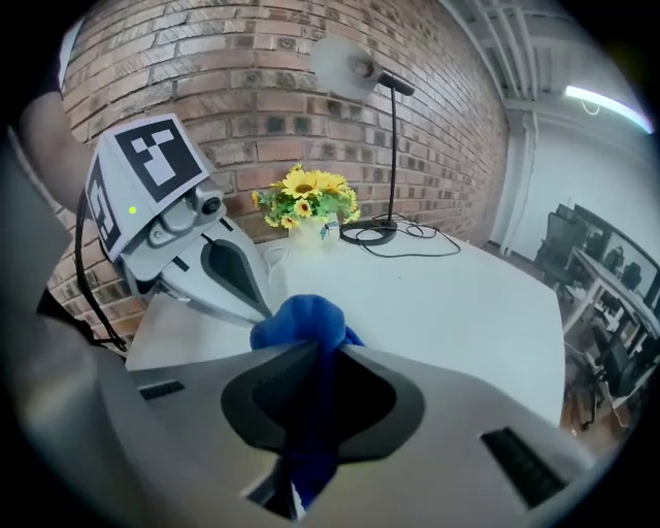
estimated depth of the spot at pixel 374,166 - 45 cm
more distant: the spot at pixel 371,333 or the spot at pixel 405,126 - the spot at pixel 405,126
deeper of the spot at pixel 249,129 and the spot at pixel 205,262 - the spot at pixel 249,129
camera range to the spot at pixel 245,289 - 14 cm
the spot at pixel 397,212 range from camera - 60 cm
